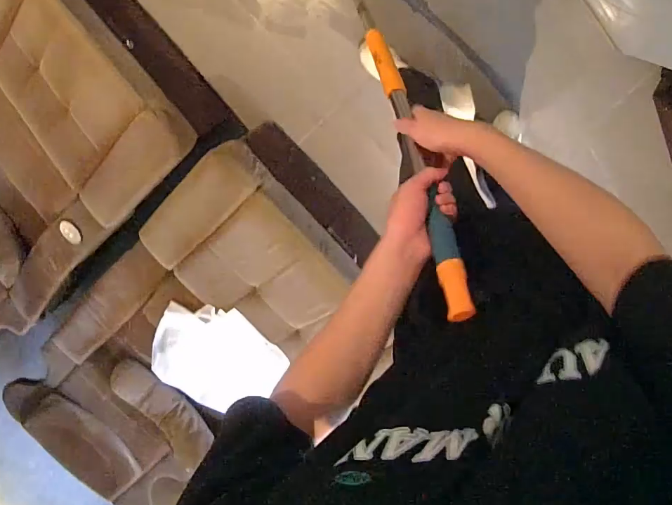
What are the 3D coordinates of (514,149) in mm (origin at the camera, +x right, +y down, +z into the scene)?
(188, -100, 415)

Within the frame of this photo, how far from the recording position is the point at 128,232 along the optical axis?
1309mm

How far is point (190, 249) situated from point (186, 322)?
0.976 ft

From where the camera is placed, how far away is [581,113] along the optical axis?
3.974 feet

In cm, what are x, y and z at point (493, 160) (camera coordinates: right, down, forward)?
(17.3, -9.3, 44.1)

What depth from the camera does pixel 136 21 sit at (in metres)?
1.25

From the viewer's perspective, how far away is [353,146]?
149.1 cm

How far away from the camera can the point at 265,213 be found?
3.843 ft

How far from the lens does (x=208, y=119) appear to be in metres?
1.20

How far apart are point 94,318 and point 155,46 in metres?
1.05

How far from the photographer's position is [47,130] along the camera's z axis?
115.5 cm

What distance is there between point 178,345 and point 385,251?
1.18m

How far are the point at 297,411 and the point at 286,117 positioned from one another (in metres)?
1.19

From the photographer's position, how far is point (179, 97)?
119.3 cm

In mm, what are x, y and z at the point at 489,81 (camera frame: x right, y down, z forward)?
(506, -519, 1237)

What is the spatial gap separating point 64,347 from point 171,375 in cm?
55.1

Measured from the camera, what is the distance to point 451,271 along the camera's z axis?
1.477 feet

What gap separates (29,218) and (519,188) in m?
1.65
